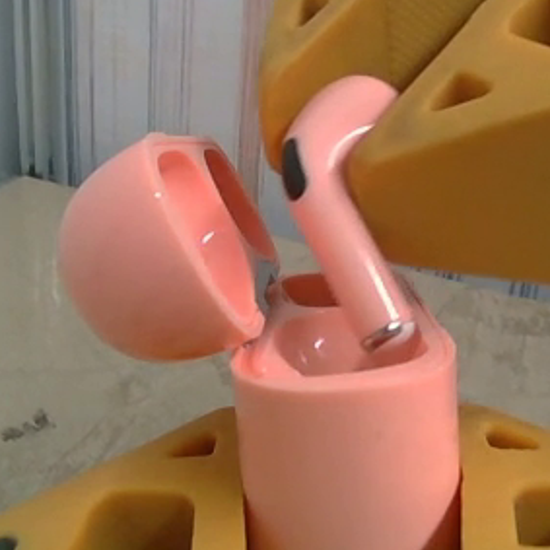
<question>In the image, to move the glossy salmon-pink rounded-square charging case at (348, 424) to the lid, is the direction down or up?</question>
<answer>Up.</answer>
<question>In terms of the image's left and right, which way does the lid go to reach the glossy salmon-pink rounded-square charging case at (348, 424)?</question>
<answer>Right.</answer>
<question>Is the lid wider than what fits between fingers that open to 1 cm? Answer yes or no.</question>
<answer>Yes.</answer>
